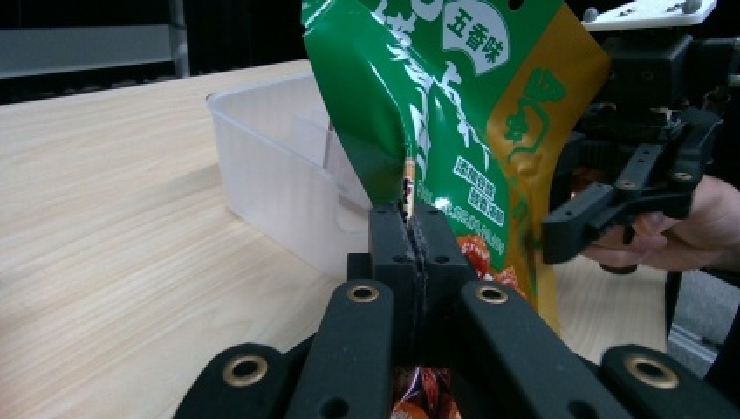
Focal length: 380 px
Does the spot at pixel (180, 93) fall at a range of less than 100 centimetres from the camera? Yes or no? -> Yes.
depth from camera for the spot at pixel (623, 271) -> Close to 27.3 centimetres.
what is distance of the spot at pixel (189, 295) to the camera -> The depth is 23.6 centimetres.
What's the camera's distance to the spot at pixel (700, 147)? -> Approximately 17.7 centimetres.
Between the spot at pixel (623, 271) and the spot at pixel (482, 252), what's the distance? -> It's about 19.9 centimetres.
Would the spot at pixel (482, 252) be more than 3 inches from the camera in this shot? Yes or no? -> Yes.
